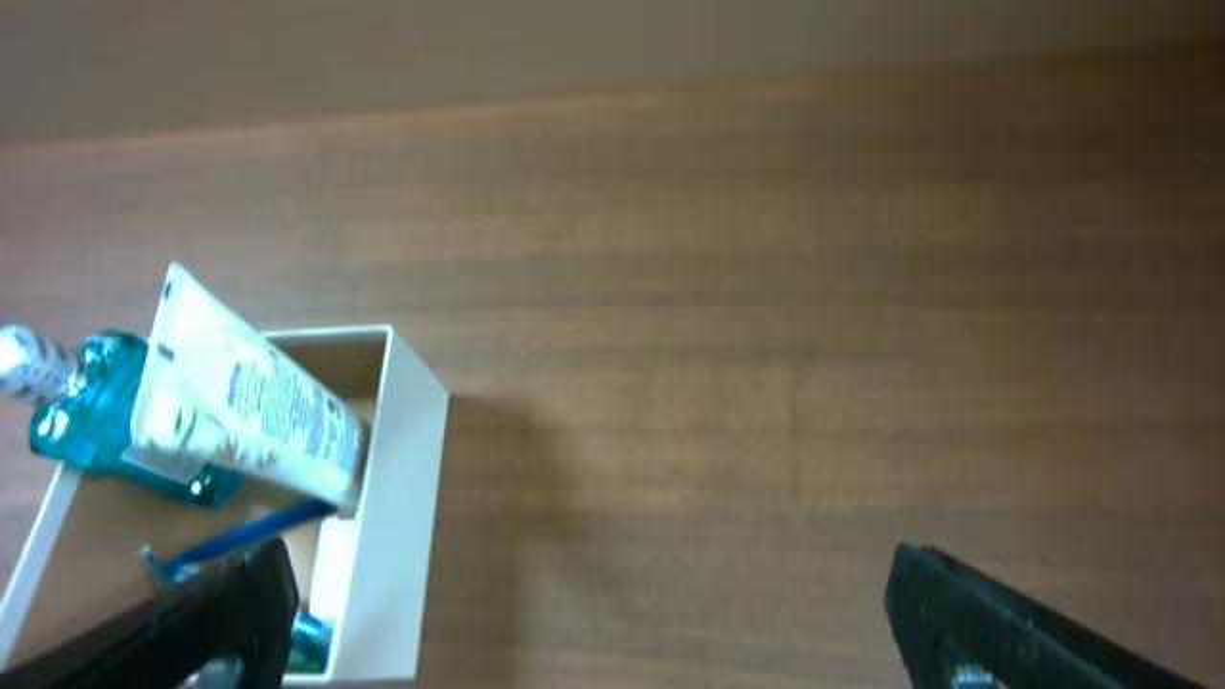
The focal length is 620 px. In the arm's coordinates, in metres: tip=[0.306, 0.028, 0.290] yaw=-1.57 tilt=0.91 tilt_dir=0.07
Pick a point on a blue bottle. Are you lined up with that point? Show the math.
Blue bottle: at (79, 385)
Going straight down, the gripper lands at: (652, 639)
Error right in the image ≈ -0.292 m
Error up in the image ≈ 0.112 m
Image right, in the arm's axes = (cos(yaw), sin(yaw)) = (cos(-1.57), sin(-1.57)) = (0.001, -1.000)
Image up, in the arm's axes = (-sin(yaw), cos(yaw)) = (1.000, 0.001)
Move = error right × image right + error up × image up = -0.292 × (0.001, -1.000) + 0.112 × (1.000, 0.001) = (0.112, 0.292) m
New position = tip + move = (0.306, 0.028) + (0.112, 0.292) = (0.418, 0.320) m
Length of the move = √(0.112² + 0.292²) = 0.313 m
Lined up (within 0.02 m)? 0.313 ≥ 0.02, so no
